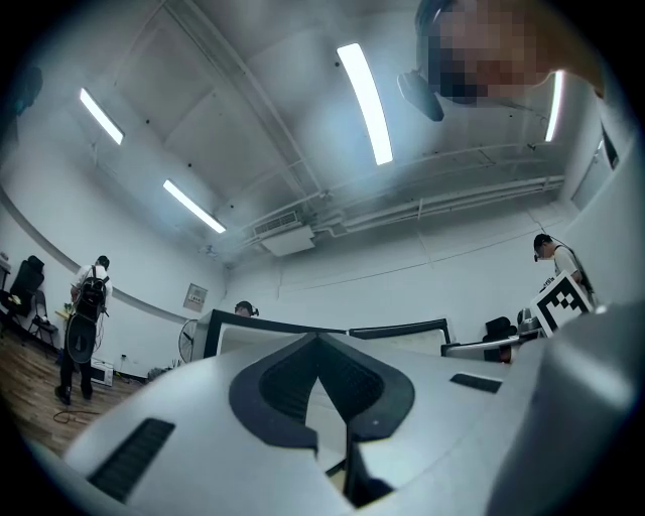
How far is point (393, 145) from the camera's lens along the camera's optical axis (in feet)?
6.629

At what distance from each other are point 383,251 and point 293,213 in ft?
5.348

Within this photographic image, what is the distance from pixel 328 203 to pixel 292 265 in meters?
1.463

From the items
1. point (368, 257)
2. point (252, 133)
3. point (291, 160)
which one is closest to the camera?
point (252, 133)

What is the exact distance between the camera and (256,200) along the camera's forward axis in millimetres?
2642

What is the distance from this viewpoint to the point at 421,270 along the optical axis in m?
2.069

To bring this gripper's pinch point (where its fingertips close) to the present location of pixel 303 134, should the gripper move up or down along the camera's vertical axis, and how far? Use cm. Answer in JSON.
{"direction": "up", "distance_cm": 183.2}

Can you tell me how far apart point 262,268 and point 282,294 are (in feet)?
3.337

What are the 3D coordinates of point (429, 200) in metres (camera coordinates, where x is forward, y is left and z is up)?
(1.823, -1.531, 0.821)

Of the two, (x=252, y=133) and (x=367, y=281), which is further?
(x=367, y=281)

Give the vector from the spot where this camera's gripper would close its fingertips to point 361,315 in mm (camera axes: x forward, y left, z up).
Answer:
(2046, -579, -822)

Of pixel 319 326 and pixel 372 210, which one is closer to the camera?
pixel 319 326

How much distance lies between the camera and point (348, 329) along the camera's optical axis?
213.9 centimetres

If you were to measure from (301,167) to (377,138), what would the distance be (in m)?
1.356

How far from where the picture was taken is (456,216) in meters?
2.178

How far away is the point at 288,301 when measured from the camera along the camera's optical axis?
2778 mm

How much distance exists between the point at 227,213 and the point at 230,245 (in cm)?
95.4

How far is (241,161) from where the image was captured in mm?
2016

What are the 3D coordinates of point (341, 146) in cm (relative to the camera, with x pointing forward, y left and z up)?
(200.5, -29.0, 169.5)

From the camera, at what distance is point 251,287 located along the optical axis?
11.020 ft

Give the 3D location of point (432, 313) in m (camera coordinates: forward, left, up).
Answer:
(1.732, -1.506, -0.767)

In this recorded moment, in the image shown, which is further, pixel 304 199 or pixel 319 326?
pixel 319 326

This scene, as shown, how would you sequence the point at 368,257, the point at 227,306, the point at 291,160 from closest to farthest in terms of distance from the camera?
1. the point at 291,160
2. the point at 368,257
3. the point at 227,306

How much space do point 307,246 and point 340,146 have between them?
1.807 m

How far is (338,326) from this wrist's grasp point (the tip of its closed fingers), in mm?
2348

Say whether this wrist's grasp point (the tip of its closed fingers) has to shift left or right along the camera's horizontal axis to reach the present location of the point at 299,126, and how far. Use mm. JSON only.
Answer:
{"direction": "left", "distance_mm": 320}

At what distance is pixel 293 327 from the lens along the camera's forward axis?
0.362 metres
